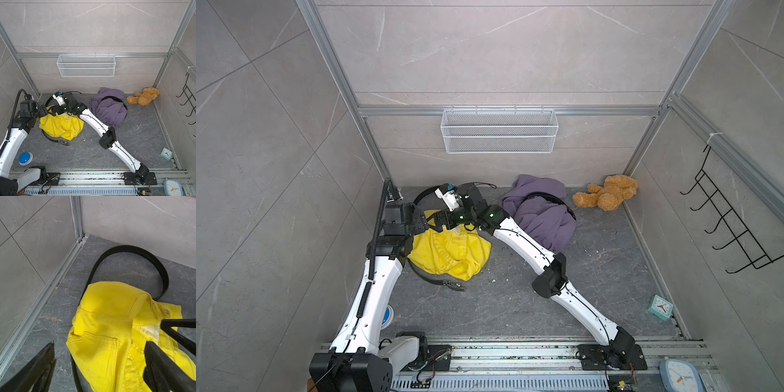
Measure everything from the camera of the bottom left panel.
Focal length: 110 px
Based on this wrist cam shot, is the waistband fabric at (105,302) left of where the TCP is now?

Nope

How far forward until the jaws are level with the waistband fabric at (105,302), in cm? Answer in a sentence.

In the pointing direction, the distance still to close between the jaws and the waistband fabric at (105,302) is 16.7 cm.

